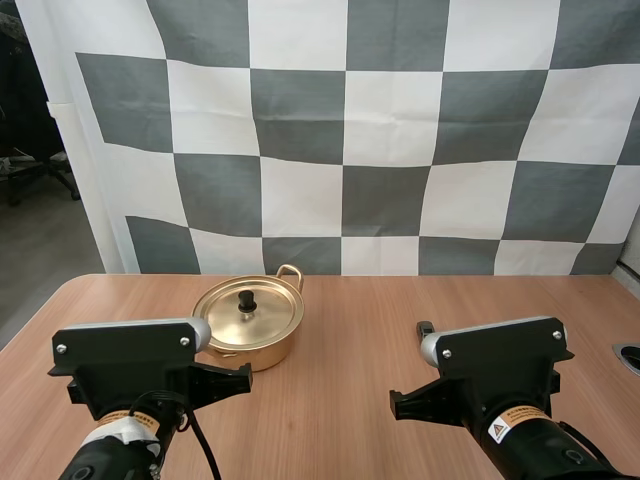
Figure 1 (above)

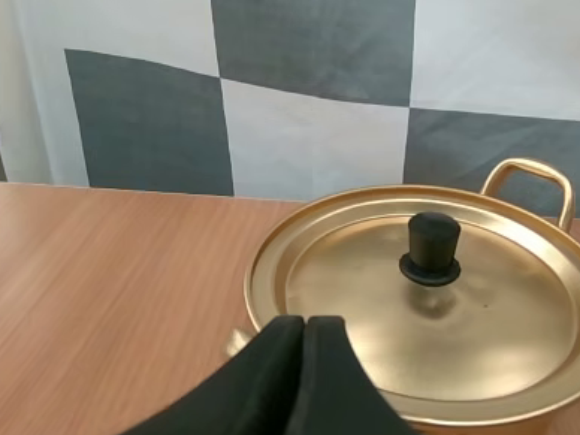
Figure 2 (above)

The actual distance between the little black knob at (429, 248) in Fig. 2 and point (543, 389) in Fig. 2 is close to 7 cm.
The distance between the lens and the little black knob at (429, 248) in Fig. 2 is 25 cm.
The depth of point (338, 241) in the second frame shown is 30 cm.
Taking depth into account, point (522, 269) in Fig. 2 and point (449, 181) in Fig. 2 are 18 cm apart.
